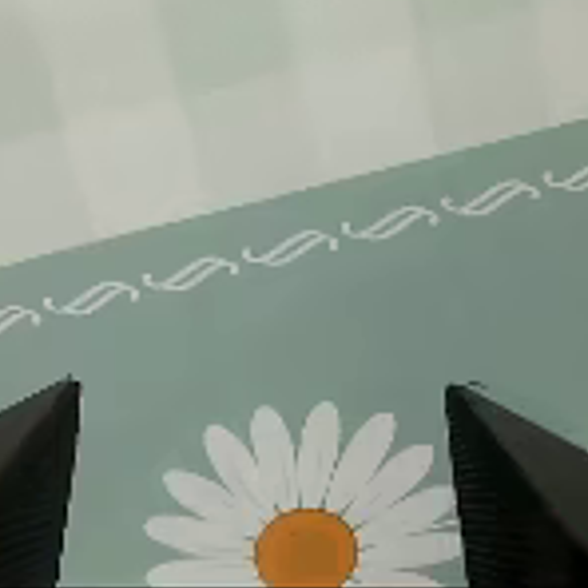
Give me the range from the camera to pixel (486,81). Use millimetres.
308 millimetres
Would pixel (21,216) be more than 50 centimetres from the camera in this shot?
nope
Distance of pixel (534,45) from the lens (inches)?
12.0 inches
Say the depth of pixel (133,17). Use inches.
11.6 inches
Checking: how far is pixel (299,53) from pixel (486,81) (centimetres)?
6.1 centimetres
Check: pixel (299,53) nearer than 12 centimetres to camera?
nope
